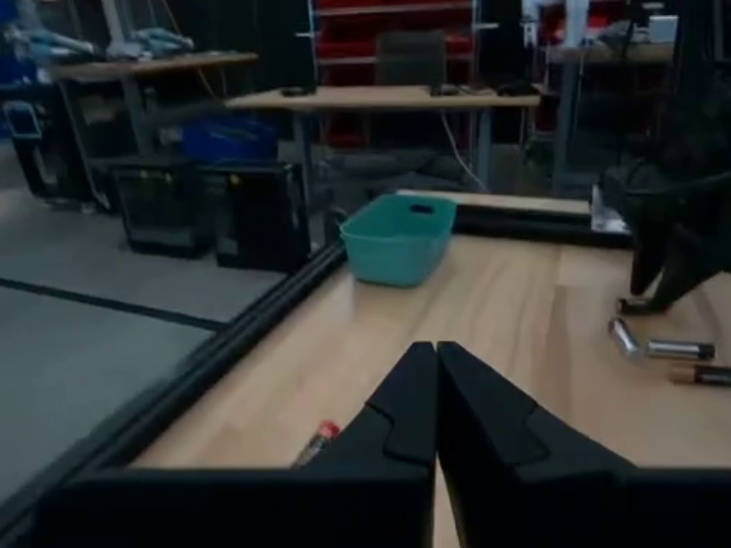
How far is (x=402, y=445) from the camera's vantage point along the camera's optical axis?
61mm

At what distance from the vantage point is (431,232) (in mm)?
641

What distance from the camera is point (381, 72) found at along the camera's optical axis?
3.302 meters

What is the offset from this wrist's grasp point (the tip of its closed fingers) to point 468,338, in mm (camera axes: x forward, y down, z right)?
(338, 39, 79)

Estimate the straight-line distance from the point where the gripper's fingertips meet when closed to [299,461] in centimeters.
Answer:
24.3

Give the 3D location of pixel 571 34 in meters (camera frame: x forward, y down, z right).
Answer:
(2.267, -1.124, 0.967)

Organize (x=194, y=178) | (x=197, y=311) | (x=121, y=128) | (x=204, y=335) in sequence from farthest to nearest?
1. (x=121, y=128)
2. (x=194, y=178)
3. (x=197, y=311)
4. (x=204, y=335)

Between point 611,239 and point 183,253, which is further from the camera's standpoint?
point 183,253

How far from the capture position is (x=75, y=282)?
2.603 m

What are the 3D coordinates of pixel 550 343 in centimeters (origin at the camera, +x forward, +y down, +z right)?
(43.0, 6.2, 16.4)

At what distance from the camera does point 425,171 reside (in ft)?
11.643

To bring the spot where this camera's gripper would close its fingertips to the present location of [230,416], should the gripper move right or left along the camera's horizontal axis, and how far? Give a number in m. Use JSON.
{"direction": "left", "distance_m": 0.116}

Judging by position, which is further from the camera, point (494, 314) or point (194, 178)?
point (194, 178)

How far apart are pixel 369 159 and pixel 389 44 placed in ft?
2.566

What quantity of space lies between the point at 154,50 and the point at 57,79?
0.686m

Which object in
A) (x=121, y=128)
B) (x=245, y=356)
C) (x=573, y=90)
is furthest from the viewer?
(x=121, y=128)

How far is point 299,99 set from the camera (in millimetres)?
2998

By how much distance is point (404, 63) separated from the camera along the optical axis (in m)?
3.224

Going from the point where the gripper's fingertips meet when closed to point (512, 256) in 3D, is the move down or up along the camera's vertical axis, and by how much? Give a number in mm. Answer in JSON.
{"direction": "up", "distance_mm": 41}

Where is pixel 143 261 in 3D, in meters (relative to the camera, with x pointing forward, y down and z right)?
(2.806, -0.071, -1.240)

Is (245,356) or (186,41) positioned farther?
(186,41)

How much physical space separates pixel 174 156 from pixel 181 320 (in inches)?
47.91

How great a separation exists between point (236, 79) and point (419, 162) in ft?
5.556

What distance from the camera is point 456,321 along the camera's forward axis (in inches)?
18.63

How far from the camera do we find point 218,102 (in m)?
3.736

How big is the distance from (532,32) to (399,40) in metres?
0.945

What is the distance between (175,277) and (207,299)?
0.350 m
